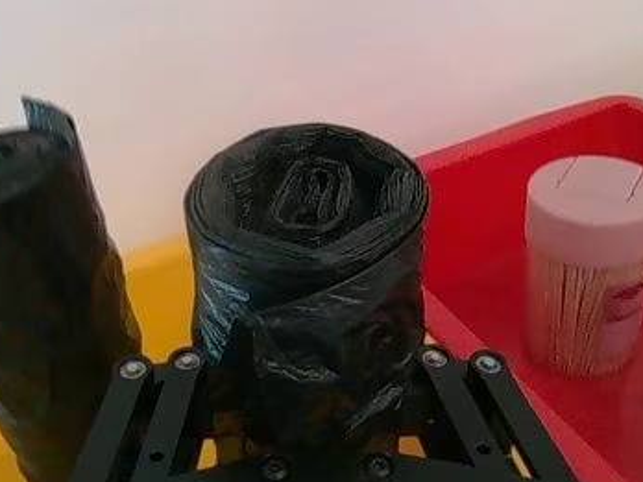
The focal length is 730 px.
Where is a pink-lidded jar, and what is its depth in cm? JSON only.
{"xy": [595, 205], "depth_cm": 26.7}
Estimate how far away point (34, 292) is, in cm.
17.4
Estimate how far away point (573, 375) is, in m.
0.305
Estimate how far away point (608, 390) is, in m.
0.298
